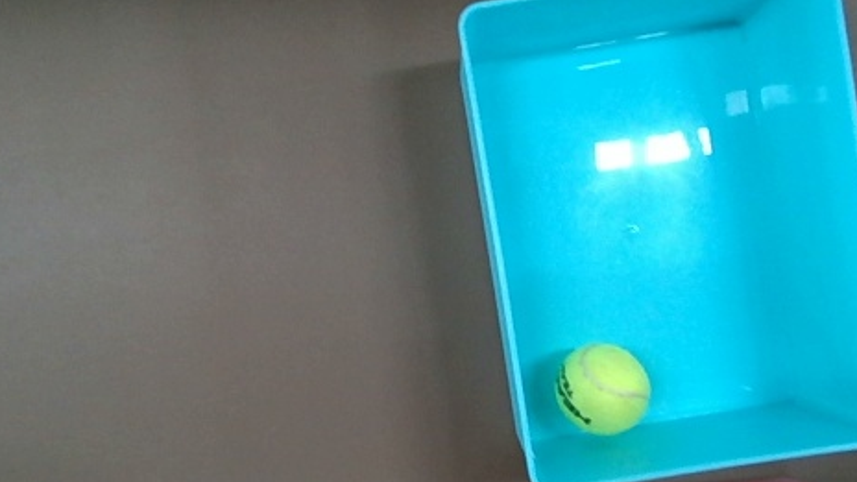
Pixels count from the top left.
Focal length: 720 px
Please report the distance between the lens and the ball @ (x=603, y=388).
49.9 centimetres

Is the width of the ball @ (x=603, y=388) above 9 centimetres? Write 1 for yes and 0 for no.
0

